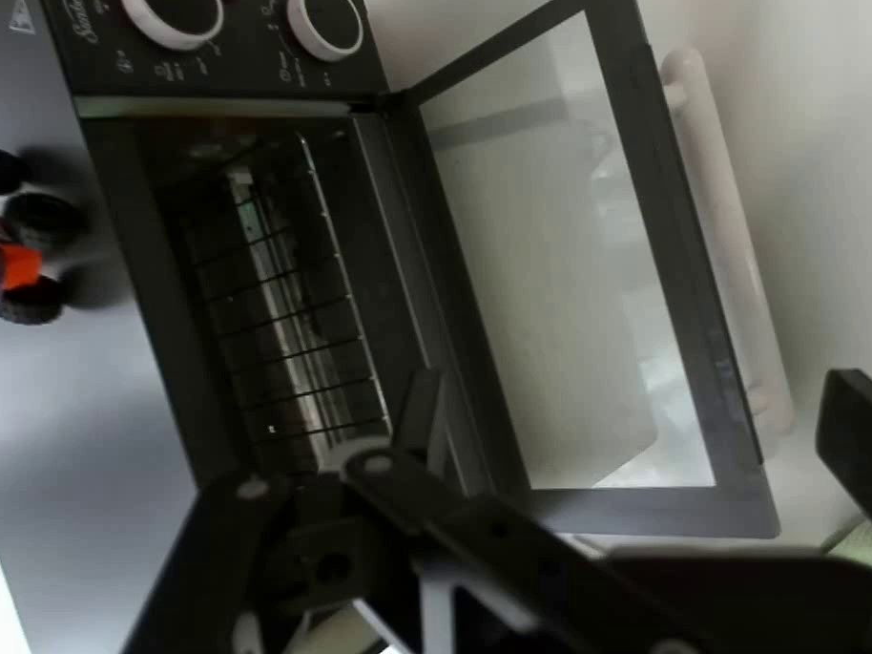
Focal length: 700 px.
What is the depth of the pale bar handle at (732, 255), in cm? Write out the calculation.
Actual size ≈ 20.2 cm
Edge pixels: (677, 51), (781, 435)
Size in pixels = √((781 - 677)² + (435 - 51)²) = 398 px
Depth = focal length × actual size / size in pixels = 700 × 20.2 / 398 = 35.5 cm
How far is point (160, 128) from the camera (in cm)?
34.5
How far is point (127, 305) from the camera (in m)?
0.303
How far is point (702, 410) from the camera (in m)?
0.344
